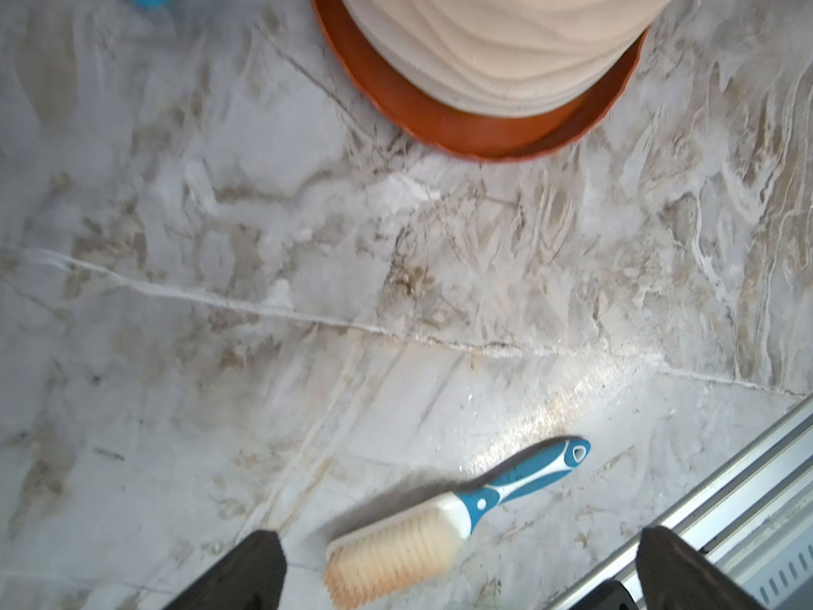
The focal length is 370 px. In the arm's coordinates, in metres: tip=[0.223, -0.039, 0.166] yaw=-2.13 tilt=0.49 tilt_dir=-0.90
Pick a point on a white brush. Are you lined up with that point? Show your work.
White brush: pixel (401, 550)
Spot straight below the gripper: (421, 417)
Gap right in the image ≈ -0.013 m
Gap up in the image ≈ -0.072 m
Image right, in the arm's axes = (cos(yaw), sin(yaw)) = (cos(-2.13), sin(-2.13)) = (-0.531, -0.848)
Image up, in the arm's axes = (-sin(yaw), cos(yaw)) = (0.848, -0.531)
Move = gap right × image right + gap up × image up = -0.013 × (-0.531, -0.848) + (-0.072) × (0.848, -0.531) = (-0.054, 0.049) m
New position = tip + move = (0.223, -0.039) + (-0.054, 0.049) = (0.169, 0.010) m
Distance to move = √((-0.054)² + 0.049²) = 0.073 m
Lined up (within 0.02 m)? 0.073 ≥ 0.02, so no
